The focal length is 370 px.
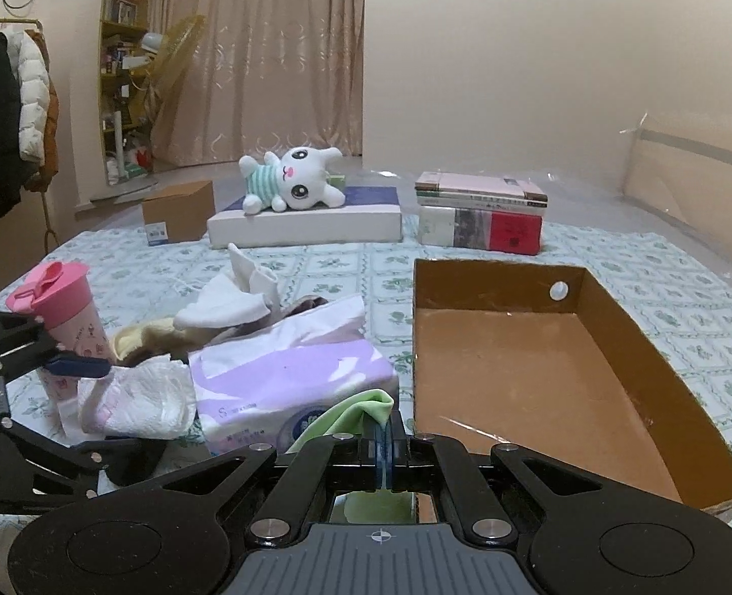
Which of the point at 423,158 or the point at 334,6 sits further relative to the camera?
the point at 334,6

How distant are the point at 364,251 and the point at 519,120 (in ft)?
3.901

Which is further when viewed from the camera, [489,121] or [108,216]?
[108,216]

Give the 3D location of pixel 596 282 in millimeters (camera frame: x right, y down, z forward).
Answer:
(262, -21, 376)

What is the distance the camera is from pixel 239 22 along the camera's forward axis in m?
1.783

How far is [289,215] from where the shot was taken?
0.654 meters

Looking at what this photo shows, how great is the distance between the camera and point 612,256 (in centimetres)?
64.5

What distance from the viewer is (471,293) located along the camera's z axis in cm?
43.7

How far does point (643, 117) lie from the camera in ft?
4.188

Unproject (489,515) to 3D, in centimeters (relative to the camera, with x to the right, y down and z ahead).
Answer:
(2.2, 3.8, 5.7)

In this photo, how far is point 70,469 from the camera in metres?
0.149

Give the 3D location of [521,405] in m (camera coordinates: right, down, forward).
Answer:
(0.135, 0.092, 0.300)

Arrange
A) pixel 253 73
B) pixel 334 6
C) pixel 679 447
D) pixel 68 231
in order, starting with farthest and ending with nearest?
pixel 253 73, pixel 334 6, pixel 68 231, pixel 679 447

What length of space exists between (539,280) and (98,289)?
0.676 metres

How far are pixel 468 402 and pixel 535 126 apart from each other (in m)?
1.488

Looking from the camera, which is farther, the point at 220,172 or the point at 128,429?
the point at 220,172

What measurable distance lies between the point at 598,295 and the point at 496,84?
1311 millimetres

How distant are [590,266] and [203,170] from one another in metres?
2.035

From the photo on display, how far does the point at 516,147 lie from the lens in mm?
1422

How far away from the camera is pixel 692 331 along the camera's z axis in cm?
40.7

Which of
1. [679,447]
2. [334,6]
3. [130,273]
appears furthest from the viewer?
[334,6]

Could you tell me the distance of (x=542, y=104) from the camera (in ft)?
4.368

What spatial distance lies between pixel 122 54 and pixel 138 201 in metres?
1.209
